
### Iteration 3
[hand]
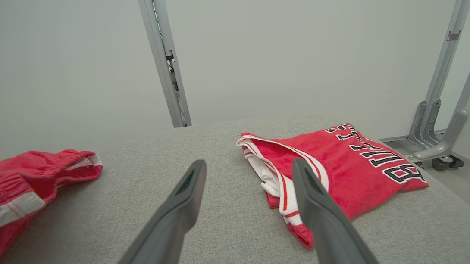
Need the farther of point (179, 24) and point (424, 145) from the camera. point (424, 145)
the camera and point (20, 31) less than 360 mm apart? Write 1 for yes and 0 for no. 0
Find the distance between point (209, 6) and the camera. 608 mm

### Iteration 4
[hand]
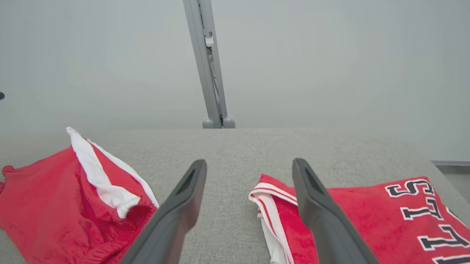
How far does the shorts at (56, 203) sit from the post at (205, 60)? 475 mm
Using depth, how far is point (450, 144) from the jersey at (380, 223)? 710 mm

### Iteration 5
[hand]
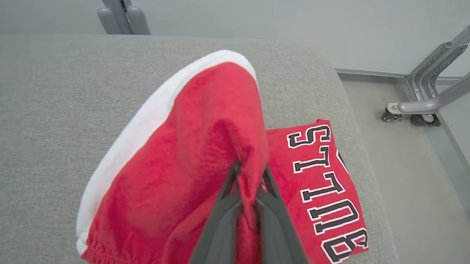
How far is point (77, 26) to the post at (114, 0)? 133 mm
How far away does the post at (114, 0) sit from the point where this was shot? 504 mm
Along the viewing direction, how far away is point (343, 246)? 203 mm
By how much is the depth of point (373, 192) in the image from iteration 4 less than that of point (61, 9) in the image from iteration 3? 334 mm
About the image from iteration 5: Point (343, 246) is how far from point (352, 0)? 579 mm
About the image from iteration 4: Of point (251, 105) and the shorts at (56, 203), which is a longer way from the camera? point (251, 105)
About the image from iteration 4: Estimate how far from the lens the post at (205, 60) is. 606 mm
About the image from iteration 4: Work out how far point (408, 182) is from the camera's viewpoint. 238 mm
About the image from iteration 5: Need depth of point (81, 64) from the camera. 293 mm
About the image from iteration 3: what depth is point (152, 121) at 740 mm
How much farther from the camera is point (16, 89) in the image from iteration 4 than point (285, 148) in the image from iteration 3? 441 mm
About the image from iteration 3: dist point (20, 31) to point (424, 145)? 1473 mm
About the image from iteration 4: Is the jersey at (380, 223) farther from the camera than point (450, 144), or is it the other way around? point (450, 144)
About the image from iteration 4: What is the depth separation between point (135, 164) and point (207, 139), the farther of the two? 57 mm
